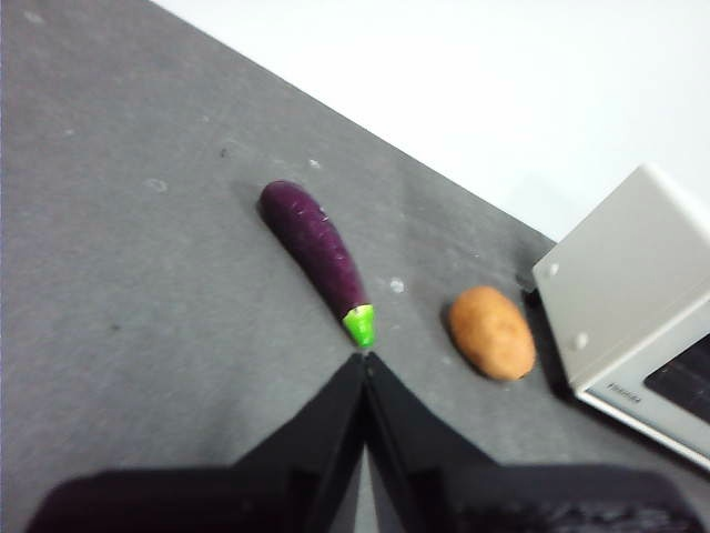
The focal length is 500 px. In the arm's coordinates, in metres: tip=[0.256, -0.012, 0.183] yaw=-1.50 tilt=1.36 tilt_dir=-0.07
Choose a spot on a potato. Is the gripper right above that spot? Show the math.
Potato: pixel (490, 331)
Spot straight below the gripper: below the picture
Gap right in the picture ≈ 0.201 m
Gap up in the picture ≈ 0.240 m
Picture right, in the arm's axes = (cos(yaw), sin(yaw)) = (cos(-1.50), sin(-1.50)) = (0.071, -0.997)
Picture up, in the arm's axes = (-sin(yaw), cos(yaw)) = (0.997, 0.071)
Move = gap right * picture right + gap up * picture up = 0.201 * (0.071, -0.997) + 0.240 * (0.997, 0.071) = (0.254, -0.183) m
Goal = tip + move = (0.256, -0.012) + (0.254, -0.183) = (0.510, -0.195) m
Distance to move = sqrt(0.254^2 + (-0.183)^2) = 0.313 m
Lined up (within 0.02 m)? 0.313 >= 0.02, so no
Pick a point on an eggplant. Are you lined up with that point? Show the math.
Eggplant: pixel (316, 255)
Spot straight below the gripper: below the picture
Gap right in the picture ≈ 0.038 m
Gap up in the picture ≈ 0.253 m
Picture right, in the arm's axes = (cos(yaw), sin(yaw)) = (cos(-1.50), sin(-1.50)) = (0.071, -0.997)
Picture up, in the arm's axes = (-sin(yaw), cos(yaw)) = (0.997, 0.071)
Move = gap right * picture right + gap up * picture up = 0.038 * (0.071, -0.997) + 0.253 * (0.997, 0.071) = (0.255, -0.020) m
Goal = tip + move = (0.256, -0.012) + (0.255, -0.020) = (0.511, -0.032) m
Distance to move = sqrt(0.255^2 + (-0.020)^2) = 0.256 m
Lined up (within 0.02 m)? 0.256 >= 0.02, so no
